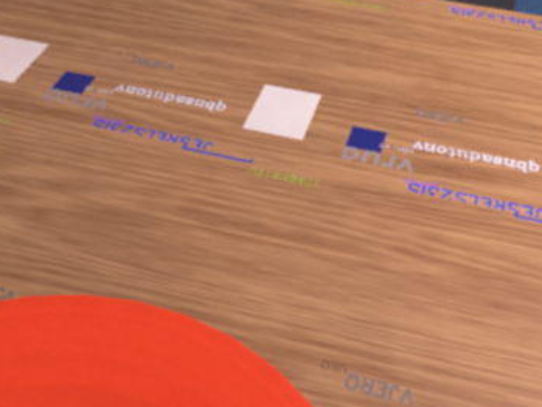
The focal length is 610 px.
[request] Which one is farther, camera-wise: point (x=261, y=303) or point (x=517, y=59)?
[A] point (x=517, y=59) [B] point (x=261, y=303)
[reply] A
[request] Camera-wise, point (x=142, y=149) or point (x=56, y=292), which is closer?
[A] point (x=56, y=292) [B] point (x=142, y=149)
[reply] A
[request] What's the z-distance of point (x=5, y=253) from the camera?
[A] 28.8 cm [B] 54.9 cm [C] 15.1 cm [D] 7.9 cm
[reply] A
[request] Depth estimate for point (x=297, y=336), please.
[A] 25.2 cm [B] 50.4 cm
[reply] A
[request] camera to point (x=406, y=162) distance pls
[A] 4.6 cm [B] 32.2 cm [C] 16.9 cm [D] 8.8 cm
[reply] B
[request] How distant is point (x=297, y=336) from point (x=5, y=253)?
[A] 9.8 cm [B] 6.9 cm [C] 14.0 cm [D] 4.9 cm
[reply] C
